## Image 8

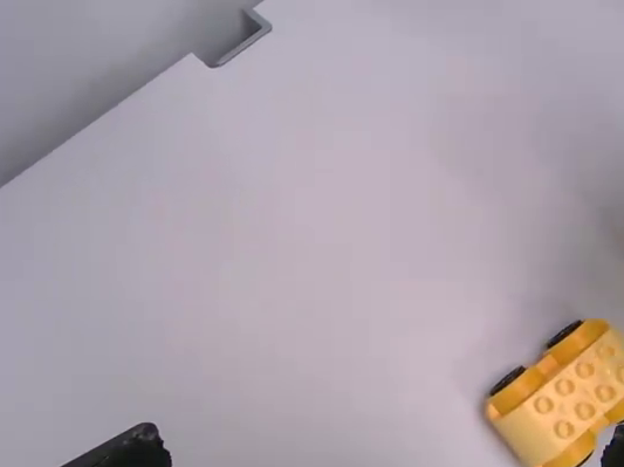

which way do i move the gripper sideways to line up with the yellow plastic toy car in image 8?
right
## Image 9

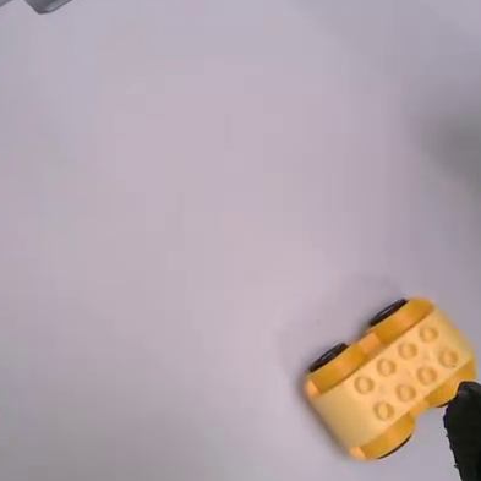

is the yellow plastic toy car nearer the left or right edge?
right
